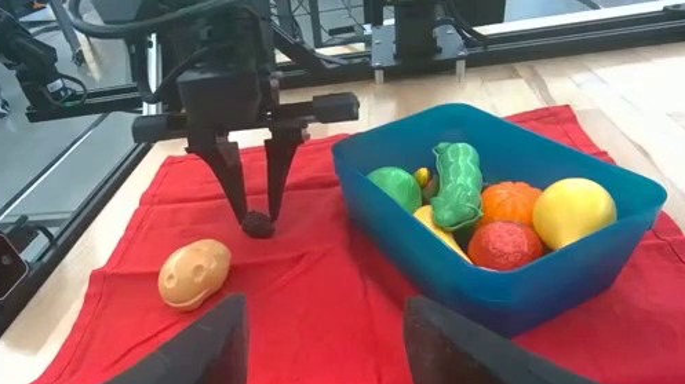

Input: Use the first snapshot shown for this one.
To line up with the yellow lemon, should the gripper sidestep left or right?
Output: right
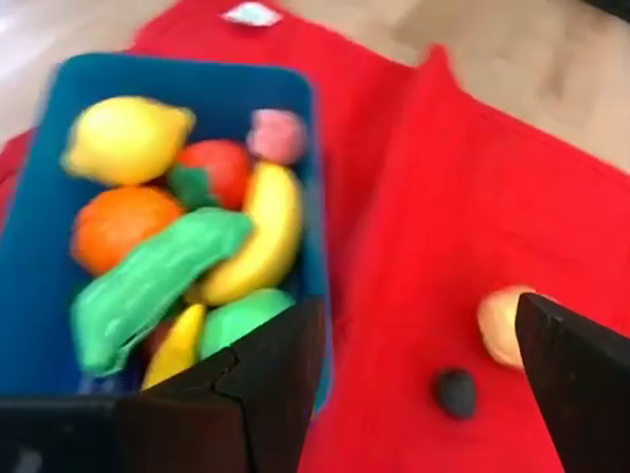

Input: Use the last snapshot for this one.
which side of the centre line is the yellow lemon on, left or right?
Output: left
